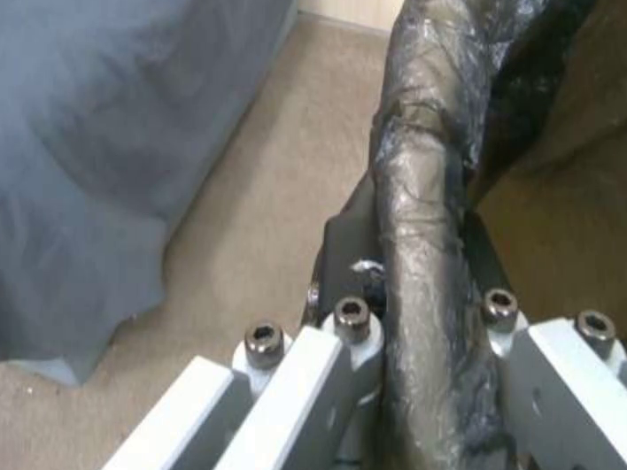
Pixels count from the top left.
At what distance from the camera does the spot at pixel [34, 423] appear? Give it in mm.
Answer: 538 millimeters
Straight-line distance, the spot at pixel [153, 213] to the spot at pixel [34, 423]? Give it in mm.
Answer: 238 millimeters
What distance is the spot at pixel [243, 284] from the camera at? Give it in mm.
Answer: 638 millimeters
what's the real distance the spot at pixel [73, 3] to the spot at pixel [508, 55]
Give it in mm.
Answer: 451 millimeters
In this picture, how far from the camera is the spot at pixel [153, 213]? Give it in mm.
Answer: 505 millimeters
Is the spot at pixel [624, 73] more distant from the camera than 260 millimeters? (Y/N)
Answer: N
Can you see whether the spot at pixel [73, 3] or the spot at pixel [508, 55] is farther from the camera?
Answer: the spot at pixel [73, 3]
